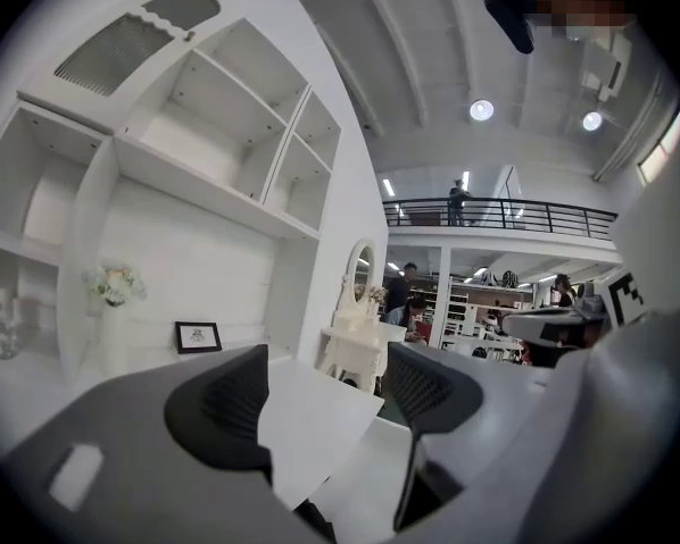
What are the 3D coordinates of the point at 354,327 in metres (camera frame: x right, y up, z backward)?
(0.112, -0.434, -1.303)

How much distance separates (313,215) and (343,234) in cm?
66.5

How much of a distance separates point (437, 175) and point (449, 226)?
2113 millimetres

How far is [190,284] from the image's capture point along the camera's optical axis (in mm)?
465

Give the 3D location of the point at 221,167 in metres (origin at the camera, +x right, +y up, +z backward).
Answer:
(-0.438, 0.387, -0.485)

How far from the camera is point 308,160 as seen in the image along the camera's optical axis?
621 mm

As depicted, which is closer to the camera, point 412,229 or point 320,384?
point 320,384

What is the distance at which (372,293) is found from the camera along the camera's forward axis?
178.8 centimetres

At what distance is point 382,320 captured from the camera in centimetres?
212.1

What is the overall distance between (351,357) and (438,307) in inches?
130.32

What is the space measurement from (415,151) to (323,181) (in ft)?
17.35

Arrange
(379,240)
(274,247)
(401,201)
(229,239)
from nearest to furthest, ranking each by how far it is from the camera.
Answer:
(229,239) < (274,247) < (379,240) < (401,201)

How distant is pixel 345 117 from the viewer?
1.16 m

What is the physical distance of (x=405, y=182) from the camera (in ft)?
16.41

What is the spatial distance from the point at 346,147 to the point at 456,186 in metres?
4.36

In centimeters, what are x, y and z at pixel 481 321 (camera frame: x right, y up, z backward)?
(345.9, -125.1, -350.0)

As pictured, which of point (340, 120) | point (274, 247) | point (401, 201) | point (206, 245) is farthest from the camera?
point (401, 201)

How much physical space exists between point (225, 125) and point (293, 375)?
0.93 metres

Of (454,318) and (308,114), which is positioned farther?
(454,318)

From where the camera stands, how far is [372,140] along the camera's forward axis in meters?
4.46

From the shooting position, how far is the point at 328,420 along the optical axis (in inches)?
13.42

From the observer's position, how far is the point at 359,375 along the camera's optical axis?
42.05 inches

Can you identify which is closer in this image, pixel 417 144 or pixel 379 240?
pixel 379 240
